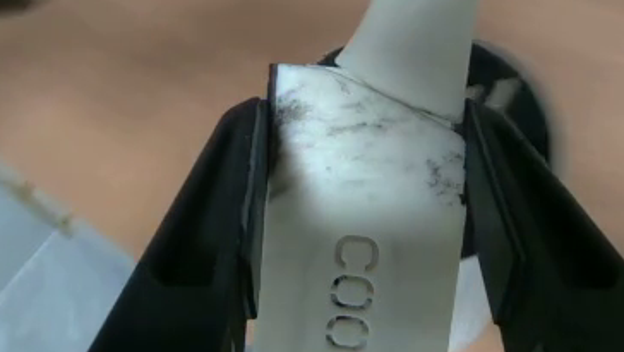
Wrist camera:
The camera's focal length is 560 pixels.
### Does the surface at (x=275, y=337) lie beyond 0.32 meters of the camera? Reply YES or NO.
NO

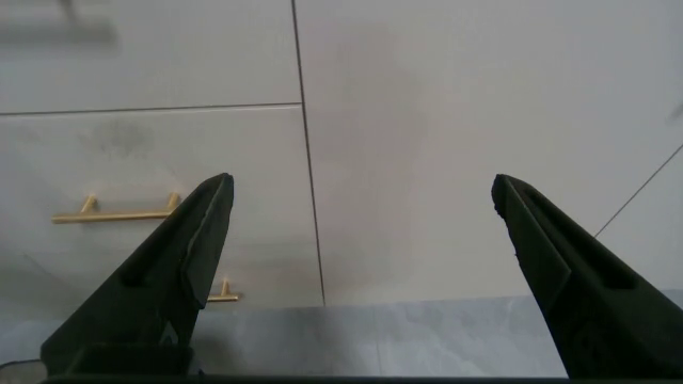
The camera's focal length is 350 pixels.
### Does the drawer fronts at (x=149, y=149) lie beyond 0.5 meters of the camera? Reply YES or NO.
NO

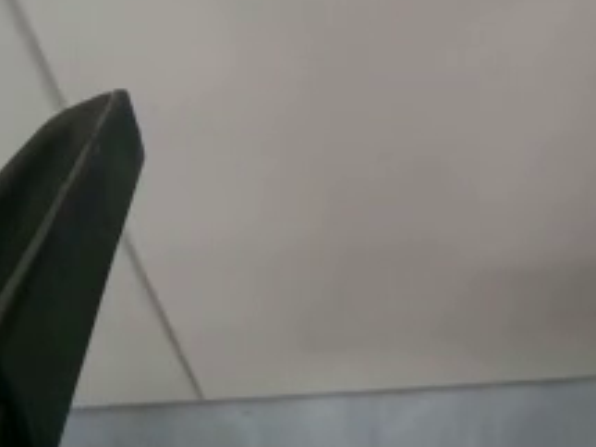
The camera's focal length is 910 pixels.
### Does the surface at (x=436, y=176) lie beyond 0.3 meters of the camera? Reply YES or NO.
YES

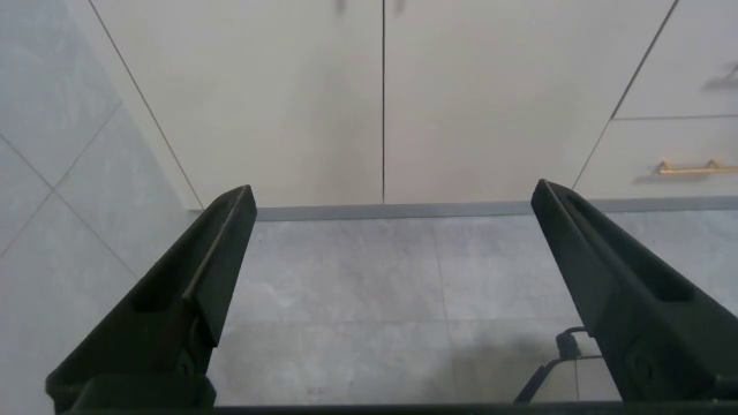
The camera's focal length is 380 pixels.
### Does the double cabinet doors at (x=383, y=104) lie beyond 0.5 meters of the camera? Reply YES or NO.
YES

